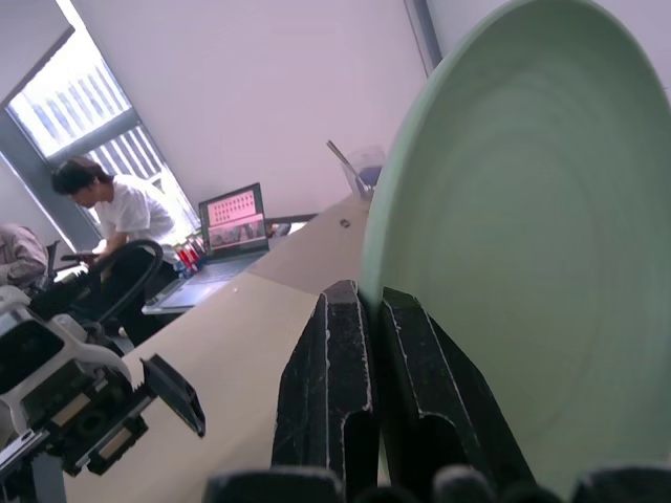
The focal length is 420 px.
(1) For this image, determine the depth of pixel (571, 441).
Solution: 5.4 in
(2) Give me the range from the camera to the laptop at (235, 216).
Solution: 47.9 in
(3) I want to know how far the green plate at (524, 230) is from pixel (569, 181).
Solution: 1.3 in
